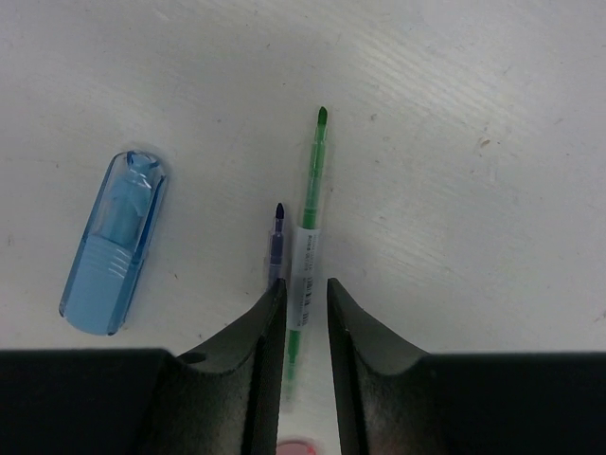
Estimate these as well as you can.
Does pixel (54, 336) fall at a range of less than 300 millimeters from the camera? Write 1 for yes and 0 for no.
=> 1
What's the depth to pixel (289, 18)? Answer in a sentence.
=> The camera is 125 millimeters from pixel (289, 18).
which is deeper pixel (18, 193) or pixel (257, 333)
Answer in a sentence.
=> Pixel (18, 193) is further.
So how far is pixel (289, 18) from pixel (257, 333)? Tell me briefly.
=> roughly 103 millimeters
